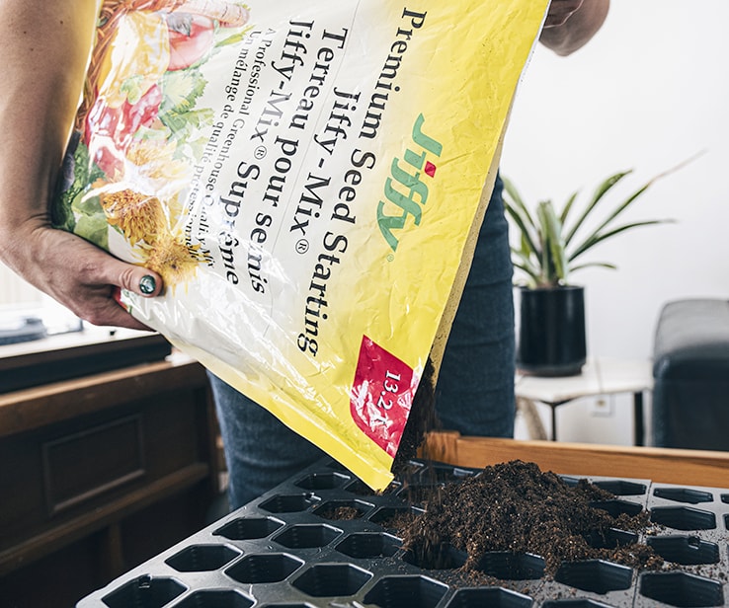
distance from camera to the black plant pot:
210.6 cm.
distance from camera to the denim jeans at 454,392:
125.7 cm.
distance from camera to the spot at pixel 148,137:
99.5 cm.
distance from camera to the spot at pixel 307,247:
90.5 cm.
distance from camera to the spot at pixel 500,55:
88.1 cm.
distance from camera to the spot at pixel 7,73:
105.5 cm.
direct distance the denim jeans at 454,392–the black plant pot at 551,331:
89.0 cm.
